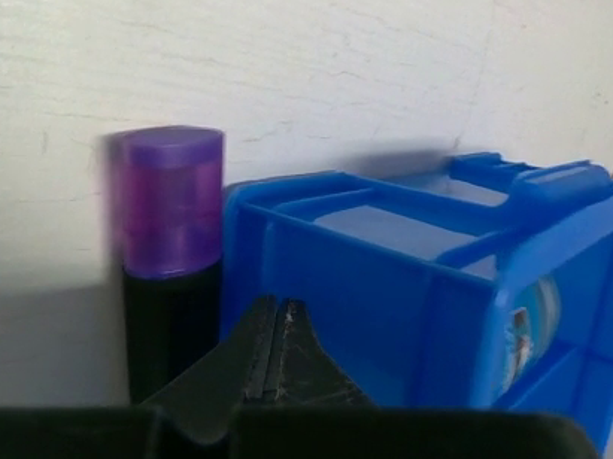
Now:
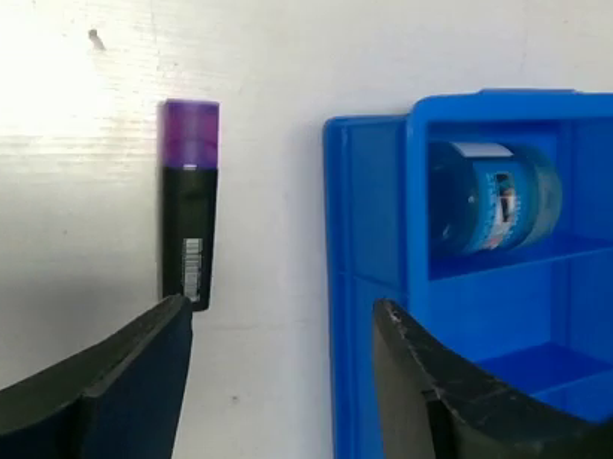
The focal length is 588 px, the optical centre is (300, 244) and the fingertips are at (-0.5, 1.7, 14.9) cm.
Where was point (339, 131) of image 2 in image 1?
[261, 222]
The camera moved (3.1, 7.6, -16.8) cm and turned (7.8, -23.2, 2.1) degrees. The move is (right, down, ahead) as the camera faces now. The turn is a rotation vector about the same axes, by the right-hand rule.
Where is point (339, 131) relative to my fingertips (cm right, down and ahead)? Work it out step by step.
In image 1: (261, 222)
Lens distortion: small
Corrected for the turn = (261, 222) rotated by (-7.8, 23.2, -2.1) degrees = (509, 301)
Disparity in x = 509 - 339 = 170 px
Pixels from centre = 509 - 300 = 209 px
Depth = (focal length * move right - pixels from centre * move ahead) / disparity = (588 * 3.1 - 209 * (-16.8)) / 170 = (1822.8 - (-3511.2)) / 170 = 5334 / 170 = 31.4 cm
Right of the camera = (x - centre x) * depth / focal length = (339 - 300) * 31.4 / 588 = 2.1 cm
Down from the camera = (y - centre y) * depth / focal length = (131 - 244) * 31.4 / 588 = -6.0 cm
Offset = (right, down, depth) - fingertips = (2.1, -6.0, 31.4) - (-0.5, 1.7, 14.9) = (2.6, -7.7, 16.5) cm
Between the fingers? no
